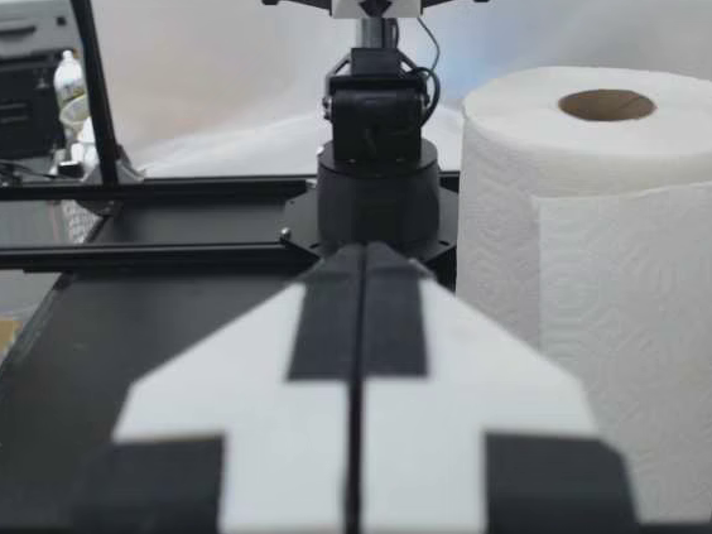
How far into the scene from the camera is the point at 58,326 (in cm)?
72.0

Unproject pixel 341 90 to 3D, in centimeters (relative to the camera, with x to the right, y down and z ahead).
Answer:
(-1.4, -17.0, 77.6)

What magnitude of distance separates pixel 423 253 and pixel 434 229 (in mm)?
49

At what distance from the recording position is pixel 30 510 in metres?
0.518

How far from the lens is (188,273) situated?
80.3 cm

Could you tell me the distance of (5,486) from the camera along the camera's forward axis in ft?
1.762

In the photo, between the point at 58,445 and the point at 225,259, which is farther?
the point at 225,259

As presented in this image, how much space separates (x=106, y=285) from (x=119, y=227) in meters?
0.142

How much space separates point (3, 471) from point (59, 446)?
40 millimetres

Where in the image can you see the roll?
(607,272)

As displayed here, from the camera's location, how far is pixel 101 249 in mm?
823

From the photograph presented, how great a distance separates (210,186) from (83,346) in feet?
1.126

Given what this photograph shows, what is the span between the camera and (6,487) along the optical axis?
0.537 m

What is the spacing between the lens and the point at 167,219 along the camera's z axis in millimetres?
930

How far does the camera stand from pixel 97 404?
616 mm

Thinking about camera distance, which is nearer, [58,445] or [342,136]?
[58,445]

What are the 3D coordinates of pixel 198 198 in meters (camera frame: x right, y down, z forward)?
(-0.191, -0.083, 0.980)
